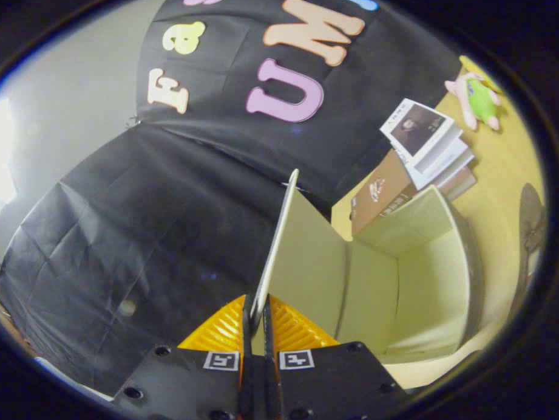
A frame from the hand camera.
**Question:** I need to know which of the black cloth wall located at 121,236 and the spot at 220,73 is farther from the camera.
A. the spot at 220,73 B. the black cloth wall located at 121,236
**Answer:** A.

**Question:** So how far away from us is the spot at 336,120 in this picture?
A. 2879 millimeters B. 406 millimeters C. 780 millimeters D. 1498 millimeters
**Answer:** C.

**Question:** Judging by depth only, is the spot at 355,171 nearer to the viewer than the spot at 393,121?
A. No B. Yes
**Answer:** A.

**Question:** Give the depth of the spot at 296,117 relative to the camera.
A. 3592 millimeters B. 1721 millimeters C. 7494 millimeters D. 825 millimeters
**Answer:** D.

